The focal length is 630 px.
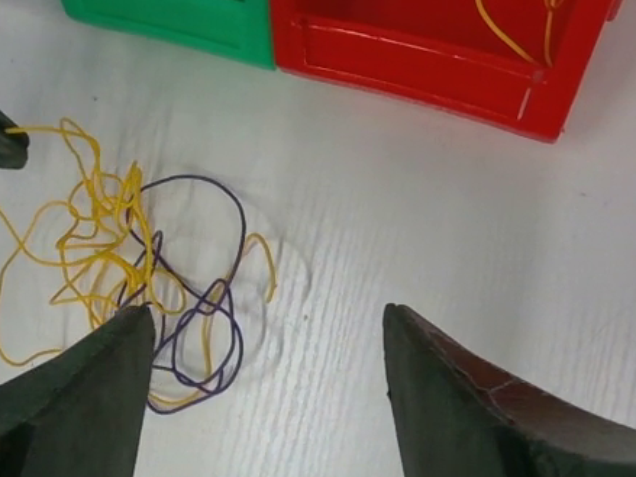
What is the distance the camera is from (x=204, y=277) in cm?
31.0

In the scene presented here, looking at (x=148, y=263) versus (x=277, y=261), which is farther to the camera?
(x=148, y=263)

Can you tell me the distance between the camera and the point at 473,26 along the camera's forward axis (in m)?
0.27

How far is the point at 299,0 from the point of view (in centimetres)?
24.8

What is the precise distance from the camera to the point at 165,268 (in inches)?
12.47

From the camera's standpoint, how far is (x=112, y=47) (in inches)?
13.29

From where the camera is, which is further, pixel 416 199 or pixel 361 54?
pixel 416 199

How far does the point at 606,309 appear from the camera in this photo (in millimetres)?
255

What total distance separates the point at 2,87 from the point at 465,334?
29.7 cm

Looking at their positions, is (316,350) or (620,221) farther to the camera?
(316,350)

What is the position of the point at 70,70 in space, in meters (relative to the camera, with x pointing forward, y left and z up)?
(0.345, 0.140, 0.095)

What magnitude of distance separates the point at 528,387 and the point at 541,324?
0.18m

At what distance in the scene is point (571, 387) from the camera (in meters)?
0.26

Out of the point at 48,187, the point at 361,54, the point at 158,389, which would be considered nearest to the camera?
the point at 361,54

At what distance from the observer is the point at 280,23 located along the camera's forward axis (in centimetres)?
25.5

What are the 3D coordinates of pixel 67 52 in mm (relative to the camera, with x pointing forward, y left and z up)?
(347, 143, 106)

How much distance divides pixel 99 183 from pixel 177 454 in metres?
0.15

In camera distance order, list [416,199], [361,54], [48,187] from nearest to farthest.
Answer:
[361,54]
[416,199]
[48,187]

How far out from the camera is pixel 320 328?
29.0cm

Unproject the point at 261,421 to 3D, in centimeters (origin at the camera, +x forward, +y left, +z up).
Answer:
(29.6, 2.7, -8.7)

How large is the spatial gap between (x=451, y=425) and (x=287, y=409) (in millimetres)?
203

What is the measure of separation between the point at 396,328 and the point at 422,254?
0.455 feet

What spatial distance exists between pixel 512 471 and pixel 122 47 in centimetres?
31.9
